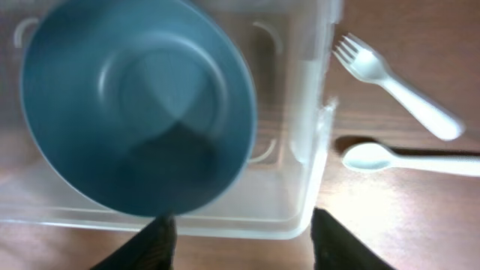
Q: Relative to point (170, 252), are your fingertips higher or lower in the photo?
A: In the photo, the fingertips appear higher than point (170, 252).
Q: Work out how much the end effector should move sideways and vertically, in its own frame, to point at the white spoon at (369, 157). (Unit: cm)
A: Shift 14.4cm to the right and 6.4cm down.
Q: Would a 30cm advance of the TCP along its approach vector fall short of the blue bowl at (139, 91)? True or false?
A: False.
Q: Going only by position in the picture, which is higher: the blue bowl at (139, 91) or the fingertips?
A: In the picture, the blue bowl at (139, 91) appears higher than the fingertips.
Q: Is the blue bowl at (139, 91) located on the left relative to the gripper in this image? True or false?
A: True.
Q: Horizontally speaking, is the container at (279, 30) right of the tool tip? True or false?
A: True.
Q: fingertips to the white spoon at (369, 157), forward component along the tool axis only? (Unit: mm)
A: About 162mm along the axis.
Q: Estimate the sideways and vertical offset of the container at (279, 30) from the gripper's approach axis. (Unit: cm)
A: It's 3.9cm to the right and 6.5cm up in the gripper's frame.
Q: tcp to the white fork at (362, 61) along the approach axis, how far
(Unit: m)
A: Roughly 0.172m ahead of the tips.
